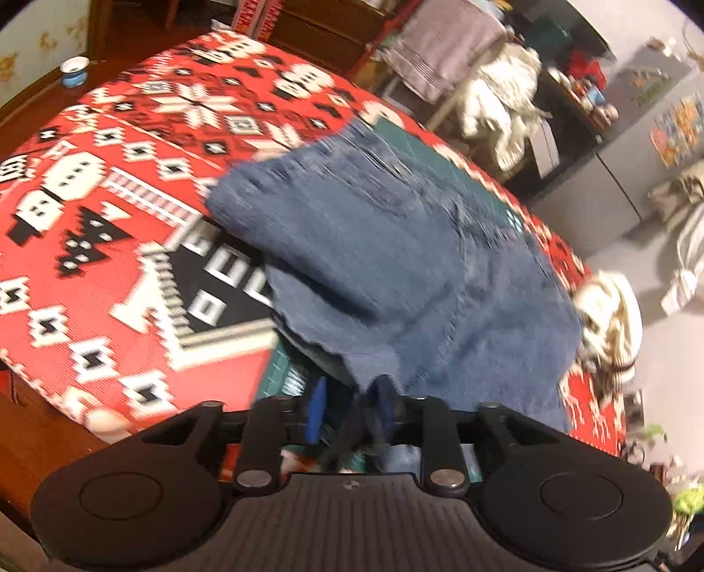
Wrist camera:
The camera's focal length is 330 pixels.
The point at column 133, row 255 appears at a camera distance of 19.8 centimeters.
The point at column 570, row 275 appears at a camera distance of 52.8 centimeters.
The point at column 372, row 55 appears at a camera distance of 117.2 centimeters.
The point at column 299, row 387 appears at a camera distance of 21.8 centimeters.
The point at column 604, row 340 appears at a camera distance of 40.6 centimeters.
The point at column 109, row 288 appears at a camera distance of 18.0 centimeters.
